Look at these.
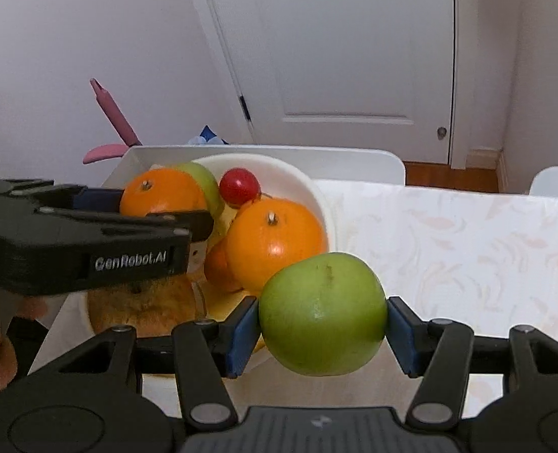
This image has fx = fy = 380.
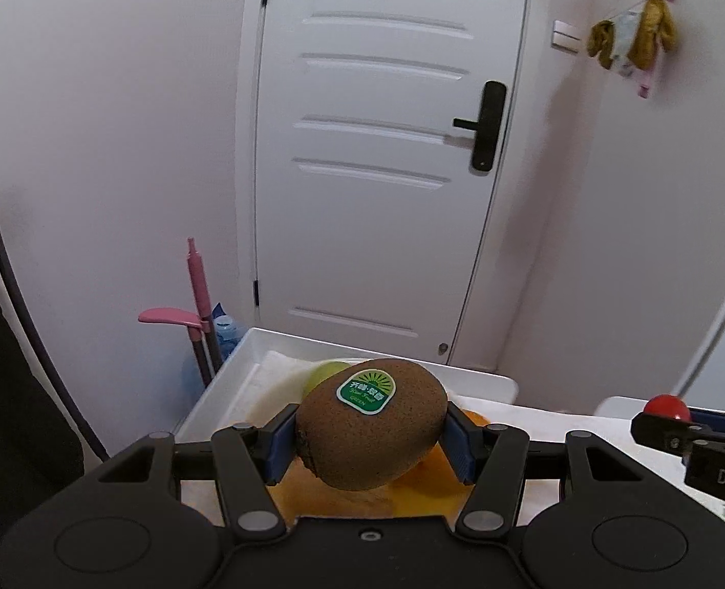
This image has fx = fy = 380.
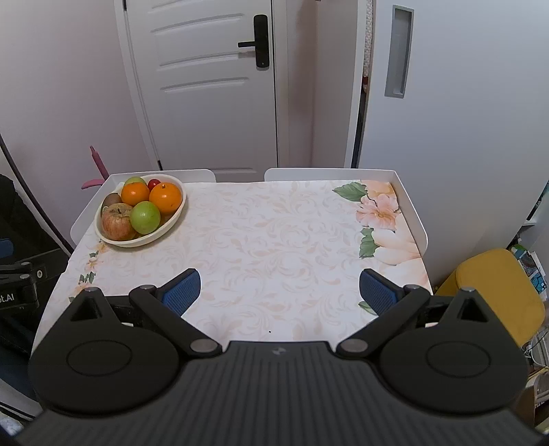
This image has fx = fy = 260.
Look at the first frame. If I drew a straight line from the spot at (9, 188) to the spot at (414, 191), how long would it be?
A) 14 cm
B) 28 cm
B)
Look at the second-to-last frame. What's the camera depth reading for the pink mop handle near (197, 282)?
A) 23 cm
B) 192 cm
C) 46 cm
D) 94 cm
C)
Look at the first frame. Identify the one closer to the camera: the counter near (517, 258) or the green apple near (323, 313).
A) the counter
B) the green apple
B)
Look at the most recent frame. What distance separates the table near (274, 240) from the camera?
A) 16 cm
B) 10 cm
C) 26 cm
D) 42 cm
D)
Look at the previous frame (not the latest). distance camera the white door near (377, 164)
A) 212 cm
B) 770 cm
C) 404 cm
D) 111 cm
D)
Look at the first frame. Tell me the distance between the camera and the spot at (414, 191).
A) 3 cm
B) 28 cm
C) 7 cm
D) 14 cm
B)
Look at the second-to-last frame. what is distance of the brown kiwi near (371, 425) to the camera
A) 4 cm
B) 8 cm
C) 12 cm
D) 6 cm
C)
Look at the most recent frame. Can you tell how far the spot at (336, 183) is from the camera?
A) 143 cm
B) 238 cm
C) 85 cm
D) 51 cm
D)
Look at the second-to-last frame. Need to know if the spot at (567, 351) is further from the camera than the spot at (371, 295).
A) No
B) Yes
A)
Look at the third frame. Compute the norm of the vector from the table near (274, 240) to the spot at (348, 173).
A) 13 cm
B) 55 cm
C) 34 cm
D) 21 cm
D)
